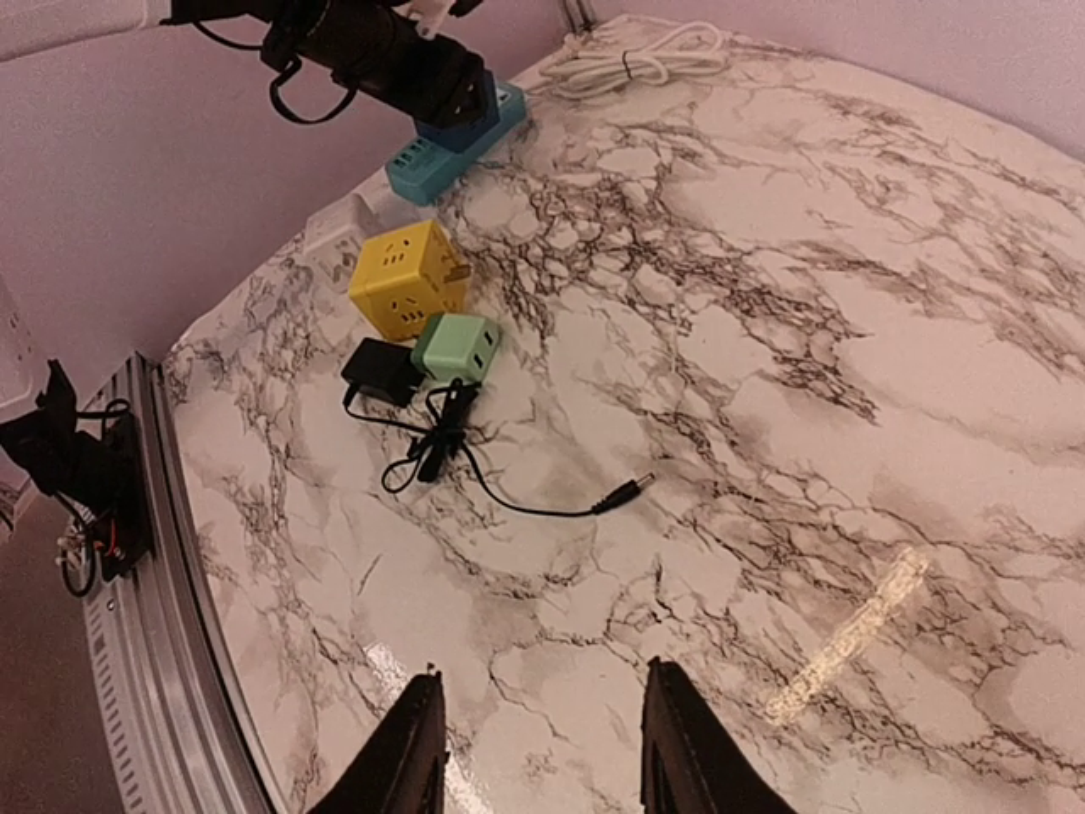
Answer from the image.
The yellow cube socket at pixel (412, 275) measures 3 inches across.
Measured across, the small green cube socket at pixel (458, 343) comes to 2 inches.
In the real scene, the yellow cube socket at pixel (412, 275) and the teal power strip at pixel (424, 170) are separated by 7 inches, point to point.
